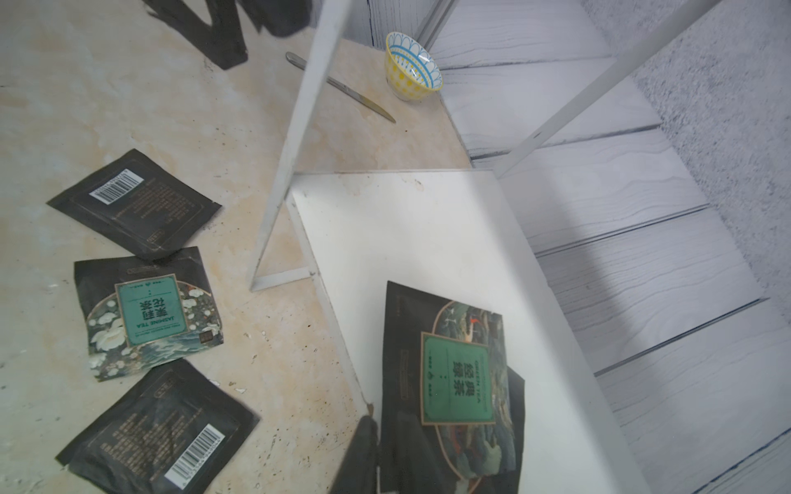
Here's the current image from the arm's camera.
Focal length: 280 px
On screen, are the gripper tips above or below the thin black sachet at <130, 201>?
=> below
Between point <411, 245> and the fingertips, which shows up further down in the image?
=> the fingertips
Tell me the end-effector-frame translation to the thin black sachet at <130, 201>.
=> left 22.7 centimeters, then up 2.6 centimeters, then forward 17.3 centimeters
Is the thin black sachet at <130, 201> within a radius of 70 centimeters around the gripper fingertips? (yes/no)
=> yes
